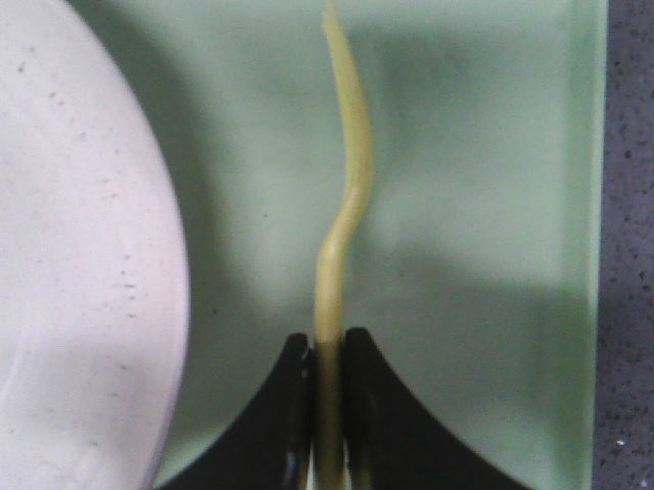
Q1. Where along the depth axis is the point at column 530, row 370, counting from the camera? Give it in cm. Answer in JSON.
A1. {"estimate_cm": 14.8}

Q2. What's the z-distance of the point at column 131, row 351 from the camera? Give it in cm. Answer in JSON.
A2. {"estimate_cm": 13.1}

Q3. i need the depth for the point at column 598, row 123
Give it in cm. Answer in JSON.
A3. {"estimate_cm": 14.6}

